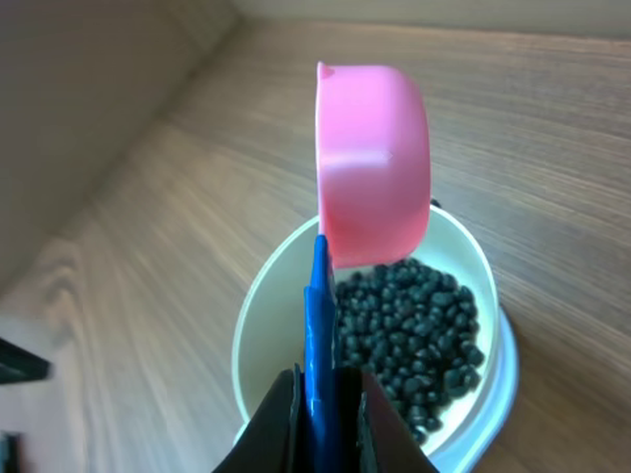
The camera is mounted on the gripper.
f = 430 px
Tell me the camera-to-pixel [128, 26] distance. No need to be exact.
approximately 0.79 m
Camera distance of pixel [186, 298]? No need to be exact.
approximately 0.51 m
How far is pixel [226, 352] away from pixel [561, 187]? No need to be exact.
approximately 0.34 m
